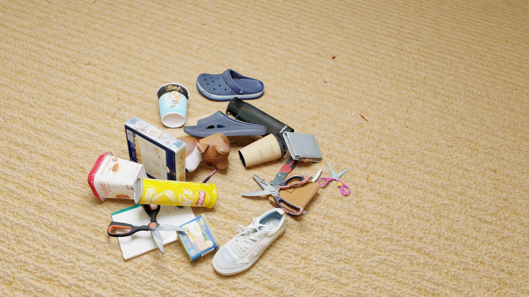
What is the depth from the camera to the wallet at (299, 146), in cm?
123.7
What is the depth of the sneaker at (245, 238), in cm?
100.7
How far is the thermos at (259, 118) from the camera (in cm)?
130.1
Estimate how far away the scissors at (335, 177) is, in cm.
121.4
